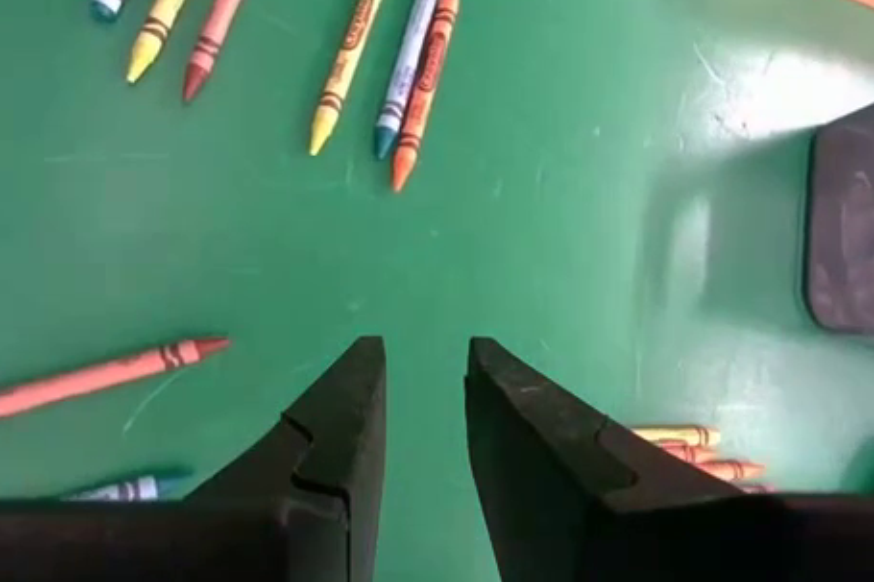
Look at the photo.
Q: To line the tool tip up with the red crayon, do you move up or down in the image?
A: down
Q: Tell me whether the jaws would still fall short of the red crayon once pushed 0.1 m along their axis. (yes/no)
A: no
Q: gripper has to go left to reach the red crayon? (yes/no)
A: yes
